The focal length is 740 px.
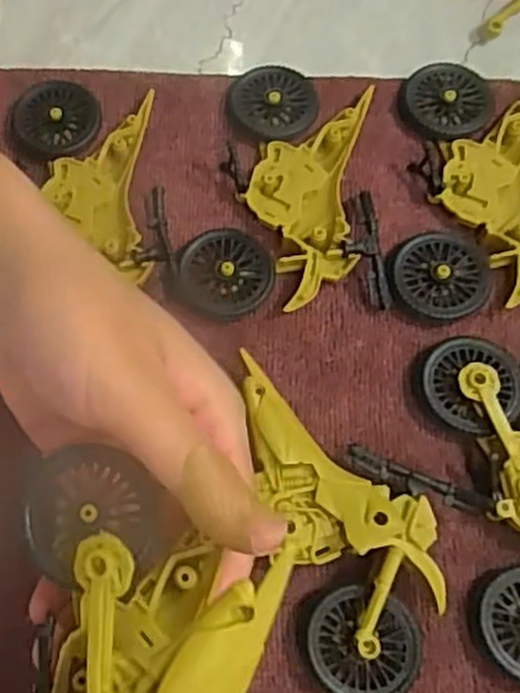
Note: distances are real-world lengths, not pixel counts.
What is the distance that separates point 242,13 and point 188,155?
8.5 cm

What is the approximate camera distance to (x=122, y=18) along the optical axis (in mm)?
333

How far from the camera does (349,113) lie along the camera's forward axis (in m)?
0.32

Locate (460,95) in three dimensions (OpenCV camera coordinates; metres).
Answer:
(0.083, -0.108, 0.328)

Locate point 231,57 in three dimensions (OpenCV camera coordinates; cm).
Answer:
(-1.4, -13.3, 33.5)

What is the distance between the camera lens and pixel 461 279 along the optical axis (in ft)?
0.99

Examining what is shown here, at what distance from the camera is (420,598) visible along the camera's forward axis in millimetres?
269

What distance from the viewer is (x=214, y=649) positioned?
0.511 ft

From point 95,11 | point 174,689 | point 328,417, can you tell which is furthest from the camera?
point 95,11

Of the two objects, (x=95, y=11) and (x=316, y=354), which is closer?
(x=316, y=354)

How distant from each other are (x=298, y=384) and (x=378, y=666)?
0.10m

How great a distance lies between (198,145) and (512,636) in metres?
0.22

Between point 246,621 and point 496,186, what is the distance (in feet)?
0.74

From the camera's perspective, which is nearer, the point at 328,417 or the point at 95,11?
the point at 328,417

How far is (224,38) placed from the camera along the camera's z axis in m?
0.34

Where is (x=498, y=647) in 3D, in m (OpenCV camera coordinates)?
(0.076, 0.099, 0.263)

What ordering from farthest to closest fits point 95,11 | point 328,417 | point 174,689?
point 95,11, point 328,417, point 174,689

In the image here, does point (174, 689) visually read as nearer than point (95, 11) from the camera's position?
Yes

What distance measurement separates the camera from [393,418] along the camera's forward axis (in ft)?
0.95

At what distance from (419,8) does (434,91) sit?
54 mm

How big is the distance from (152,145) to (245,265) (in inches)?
2.76

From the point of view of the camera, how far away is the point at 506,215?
314 millimetres

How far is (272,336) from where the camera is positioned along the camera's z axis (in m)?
0.29
